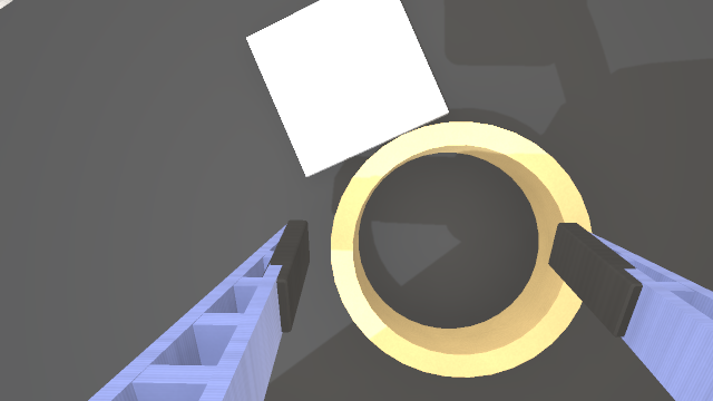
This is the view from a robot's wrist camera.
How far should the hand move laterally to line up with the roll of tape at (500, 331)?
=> right 3.2 centimeters
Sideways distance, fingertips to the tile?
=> left 3.0 centimeters
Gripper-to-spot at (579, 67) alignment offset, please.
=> right 6.6 centimeters and up 5.3 centimeters
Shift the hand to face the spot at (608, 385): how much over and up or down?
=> right 8.1 centimeters and down 7.0 centimeters
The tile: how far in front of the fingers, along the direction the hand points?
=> approximately 5.4 centimeters
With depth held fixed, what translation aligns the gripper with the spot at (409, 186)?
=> left 0.2 centimeters and up 0.5 centimeters
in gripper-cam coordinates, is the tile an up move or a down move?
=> up
